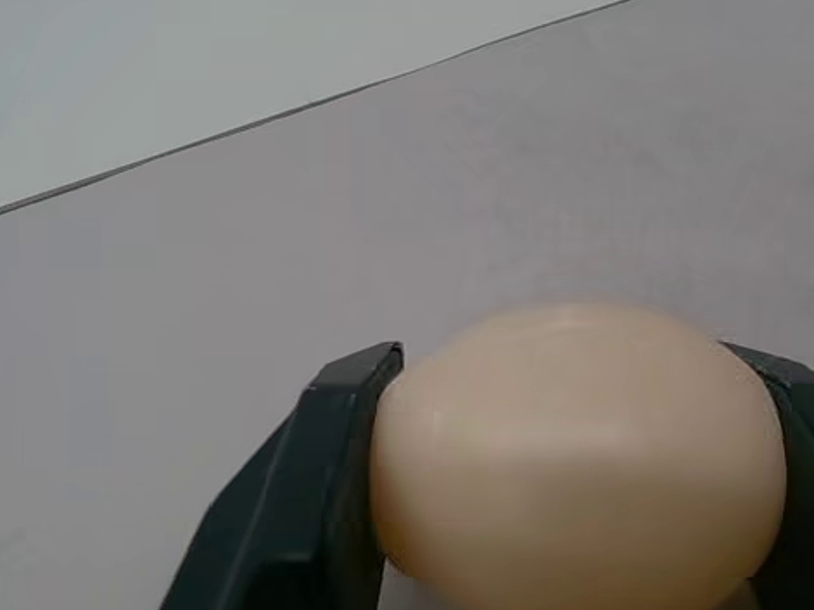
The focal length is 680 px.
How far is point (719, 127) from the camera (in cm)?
14.3
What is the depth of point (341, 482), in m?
0.07
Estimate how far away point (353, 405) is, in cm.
7.6
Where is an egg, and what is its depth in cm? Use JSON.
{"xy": [578, 479], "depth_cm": 6.8}
